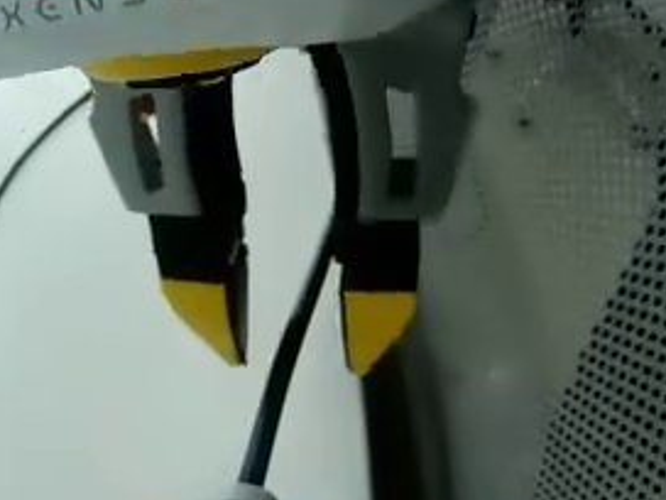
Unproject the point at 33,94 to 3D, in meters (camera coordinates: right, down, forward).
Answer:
(-0.318, -0.180, 0.481)

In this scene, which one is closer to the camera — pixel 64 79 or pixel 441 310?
pixel 441 310

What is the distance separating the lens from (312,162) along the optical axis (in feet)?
1.013

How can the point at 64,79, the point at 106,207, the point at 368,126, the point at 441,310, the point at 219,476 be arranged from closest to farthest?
the point at 368,126, the point at 219,476, the point at 441,310, the point at 106,207, the point at 64,79

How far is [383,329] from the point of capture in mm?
143

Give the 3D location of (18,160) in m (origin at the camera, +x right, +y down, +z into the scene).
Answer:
(-0.277, -0.087, 0.399)

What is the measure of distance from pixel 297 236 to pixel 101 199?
0.154 meters

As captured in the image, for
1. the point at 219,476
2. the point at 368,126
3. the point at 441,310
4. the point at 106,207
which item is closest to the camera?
the point at 368,126

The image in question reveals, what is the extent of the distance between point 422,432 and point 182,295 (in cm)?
12.2

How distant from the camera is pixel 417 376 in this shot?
0.221 metres

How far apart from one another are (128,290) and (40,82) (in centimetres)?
37.3

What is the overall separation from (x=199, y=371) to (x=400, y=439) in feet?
0.331

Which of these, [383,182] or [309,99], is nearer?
[383,182]

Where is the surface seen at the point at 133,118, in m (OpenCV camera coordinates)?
(-0.045, -0.032, 0.112)

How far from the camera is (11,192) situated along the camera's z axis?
1.222 feet

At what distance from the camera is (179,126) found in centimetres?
11.3

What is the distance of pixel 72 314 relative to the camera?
0.276 meters

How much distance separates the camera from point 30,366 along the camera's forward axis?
0.258 metres

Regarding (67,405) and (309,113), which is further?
(309,113)

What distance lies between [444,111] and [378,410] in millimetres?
147

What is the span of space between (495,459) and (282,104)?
0.264 metres

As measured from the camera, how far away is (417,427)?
208mm

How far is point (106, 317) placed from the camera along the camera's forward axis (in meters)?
0.270
